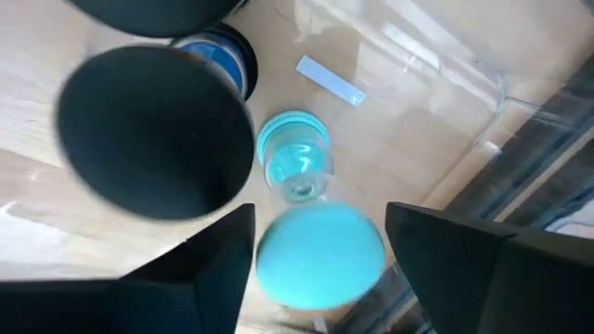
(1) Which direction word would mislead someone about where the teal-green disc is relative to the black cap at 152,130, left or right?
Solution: left
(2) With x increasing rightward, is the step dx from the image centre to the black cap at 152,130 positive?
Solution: no
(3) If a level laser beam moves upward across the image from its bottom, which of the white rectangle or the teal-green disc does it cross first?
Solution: the teal-green disc
